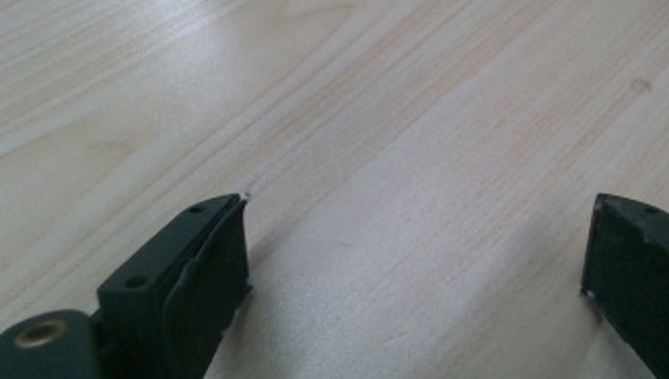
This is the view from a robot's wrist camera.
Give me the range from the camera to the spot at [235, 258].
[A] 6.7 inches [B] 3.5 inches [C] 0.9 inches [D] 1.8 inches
[B] 3.5 inches
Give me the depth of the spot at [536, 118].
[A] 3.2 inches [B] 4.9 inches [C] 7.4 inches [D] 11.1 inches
[B] 4.9 inches
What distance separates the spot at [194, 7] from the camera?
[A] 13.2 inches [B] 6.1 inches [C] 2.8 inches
[B] 6.1 inches
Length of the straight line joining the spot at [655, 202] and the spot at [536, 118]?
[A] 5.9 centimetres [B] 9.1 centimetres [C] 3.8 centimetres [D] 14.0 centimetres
[C] 3.8 centimetres
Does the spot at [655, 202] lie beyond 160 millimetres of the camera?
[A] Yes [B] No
[B] No
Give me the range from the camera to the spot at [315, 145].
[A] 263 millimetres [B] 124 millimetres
[B] 124 millimetres
